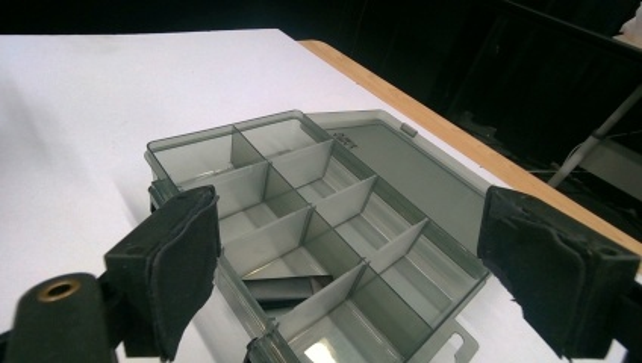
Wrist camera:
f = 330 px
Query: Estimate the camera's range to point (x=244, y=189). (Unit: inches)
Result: 9.2 inches
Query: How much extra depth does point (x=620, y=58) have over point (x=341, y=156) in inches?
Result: 21.3 inches
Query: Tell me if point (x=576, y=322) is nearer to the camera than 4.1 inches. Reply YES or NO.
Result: YES
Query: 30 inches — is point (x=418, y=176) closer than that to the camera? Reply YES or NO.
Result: YES
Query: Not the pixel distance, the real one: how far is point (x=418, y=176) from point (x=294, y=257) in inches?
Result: 6.5 inches
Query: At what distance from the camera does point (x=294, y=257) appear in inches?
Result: 8.9 inches
